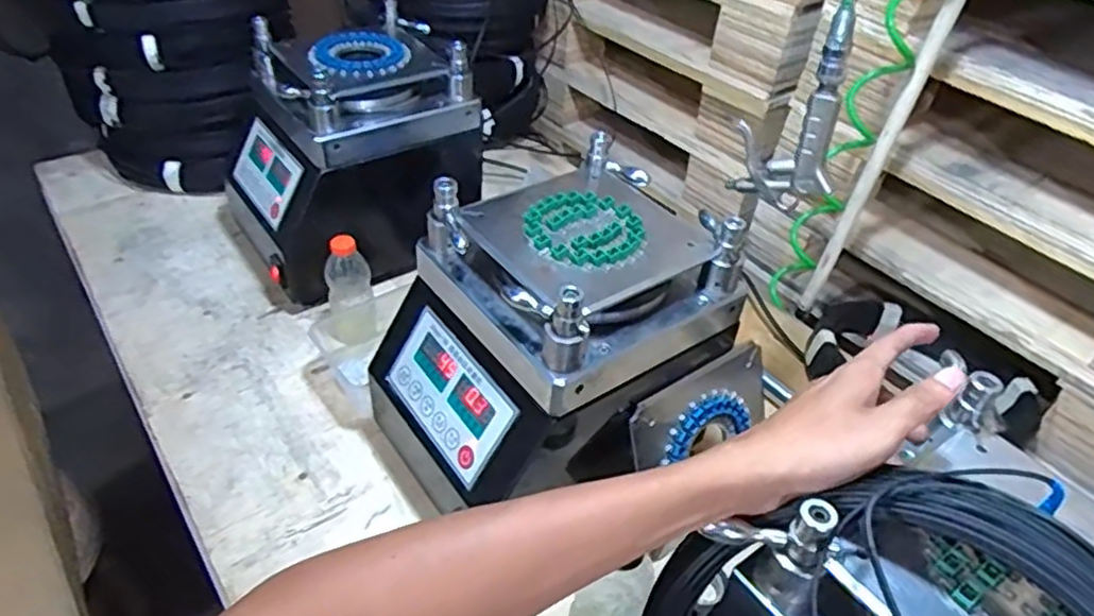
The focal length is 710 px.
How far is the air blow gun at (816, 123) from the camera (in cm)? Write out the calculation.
Endpoints: (841, 0), (815, 198)
True size ≈ 17.3 cm
Apparent size = √((841 − 815)² + (198 − 0)²) = 200 px
Distance from the camera = focal length × true size / apparent size = 710 × 17.3 / 200 = 61.4 cm
